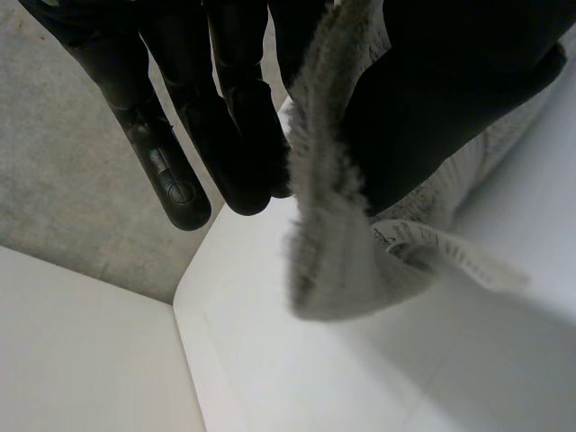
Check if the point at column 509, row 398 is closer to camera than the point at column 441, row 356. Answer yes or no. yes
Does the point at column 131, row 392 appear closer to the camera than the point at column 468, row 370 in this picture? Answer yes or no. no
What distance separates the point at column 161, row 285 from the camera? Roughly 69.9 cm.
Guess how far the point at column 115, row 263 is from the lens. It's 65.2 cm away.
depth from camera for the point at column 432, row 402 Depth: 22.0 cm.
